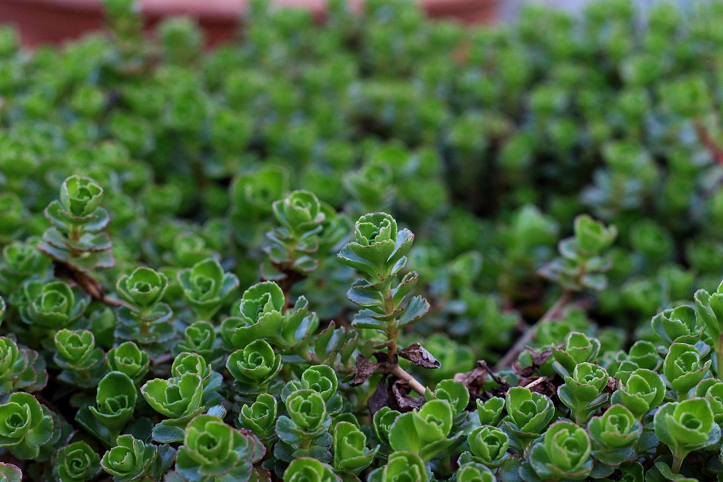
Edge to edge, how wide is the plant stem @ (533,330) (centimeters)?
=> 0.3 cm
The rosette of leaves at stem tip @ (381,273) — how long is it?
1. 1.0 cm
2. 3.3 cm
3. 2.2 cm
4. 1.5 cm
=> 2
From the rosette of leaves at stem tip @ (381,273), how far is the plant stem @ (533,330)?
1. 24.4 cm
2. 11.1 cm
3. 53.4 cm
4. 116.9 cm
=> 2
